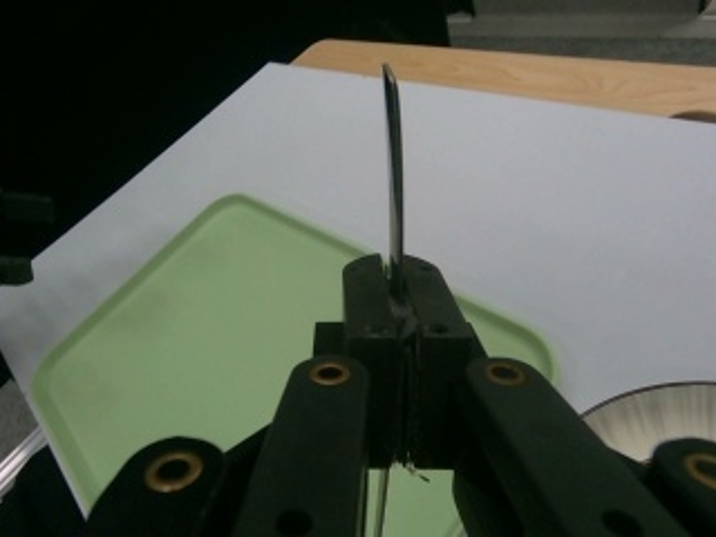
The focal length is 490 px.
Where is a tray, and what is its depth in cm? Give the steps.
Pixel: (173, 363)
Edges: (65, 473), (325, 233)
Size in the image = √((325 - 65)² + (473 - 233)²) = 354 px
Actual size ≈ 27.3 cm
Distance from the camera = focal length · actual size / size in the image = 490 · 27.3 / 354 = 37.8 cm
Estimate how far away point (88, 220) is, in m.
0.61
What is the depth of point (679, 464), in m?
0.06
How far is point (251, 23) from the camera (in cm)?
113.2
